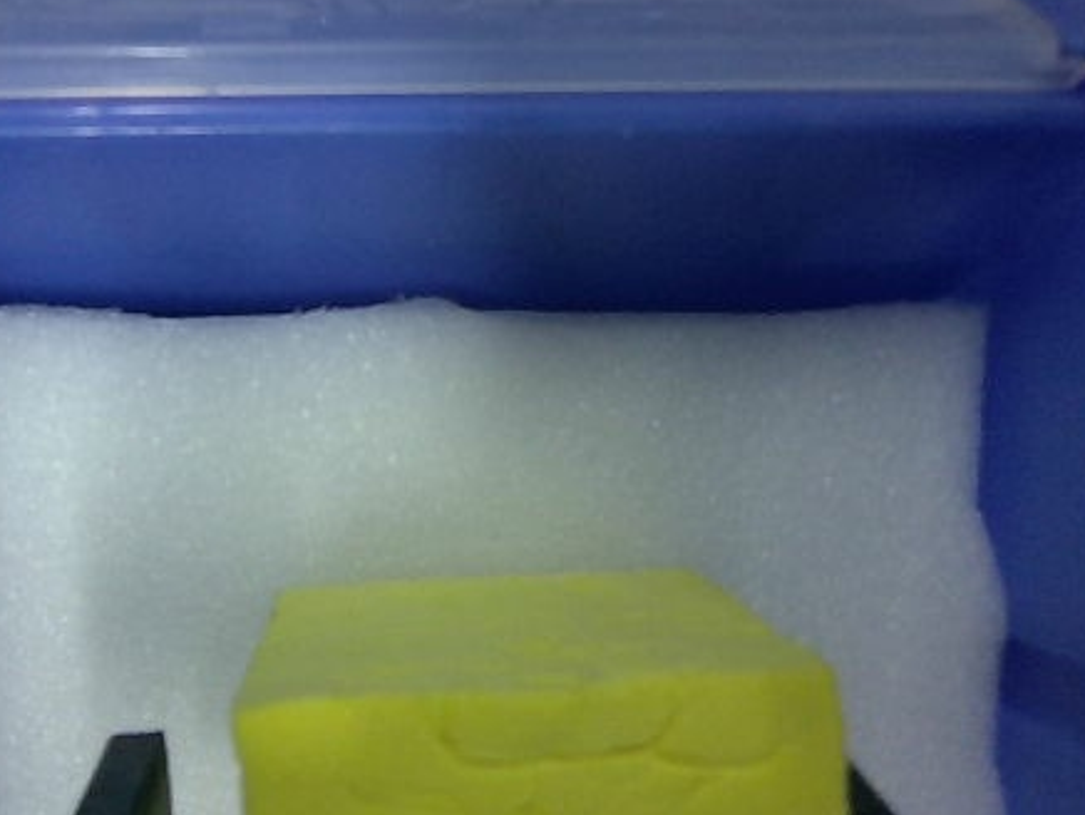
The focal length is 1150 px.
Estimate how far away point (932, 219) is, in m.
0.16
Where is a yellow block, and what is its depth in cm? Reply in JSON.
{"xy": [594, 761], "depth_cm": 11.4}
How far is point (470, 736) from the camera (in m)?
0.12
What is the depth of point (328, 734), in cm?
11.5
